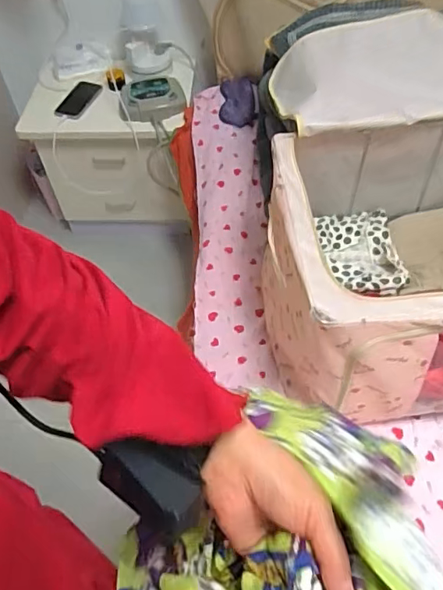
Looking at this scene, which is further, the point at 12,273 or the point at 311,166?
the point at 311,166

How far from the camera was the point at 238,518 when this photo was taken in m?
0.336

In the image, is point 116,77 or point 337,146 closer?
point 337,146

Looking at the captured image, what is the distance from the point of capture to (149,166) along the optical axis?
1.423 m

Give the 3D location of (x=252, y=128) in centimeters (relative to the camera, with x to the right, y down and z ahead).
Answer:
(8.0, -43.3, 130.3)

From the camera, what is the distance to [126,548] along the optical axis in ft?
1.394

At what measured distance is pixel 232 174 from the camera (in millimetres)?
1261

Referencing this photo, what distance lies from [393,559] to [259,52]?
1425mm

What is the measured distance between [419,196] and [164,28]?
892 millimetres

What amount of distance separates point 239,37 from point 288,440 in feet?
4.419

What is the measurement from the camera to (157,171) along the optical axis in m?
1.437

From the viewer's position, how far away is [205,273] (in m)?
1.105

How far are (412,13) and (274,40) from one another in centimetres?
29.7

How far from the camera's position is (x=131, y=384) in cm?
32.6

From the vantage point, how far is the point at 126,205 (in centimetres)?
158.1

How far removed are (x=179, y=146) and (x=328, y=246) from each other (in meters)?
0.560

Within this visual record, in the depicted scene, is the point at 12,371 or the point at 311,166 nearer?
the point at 12,371

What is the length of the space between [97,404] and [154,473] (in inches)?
2.26

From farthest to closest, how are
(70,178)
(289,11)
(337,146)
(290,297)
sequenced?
(70,178)
(289,11)
(337,146)
(290,297)

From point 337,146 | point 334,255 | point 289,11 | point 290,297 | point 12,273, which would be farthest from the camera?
point 289,11

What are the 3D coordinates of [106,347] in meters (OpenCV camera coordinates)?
(-0.073, 0.033, 0.323)

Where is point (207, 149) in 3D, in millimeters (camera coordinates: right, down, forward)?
(-35, -377, 1301)

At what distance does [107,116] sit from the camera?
1402 millimetres
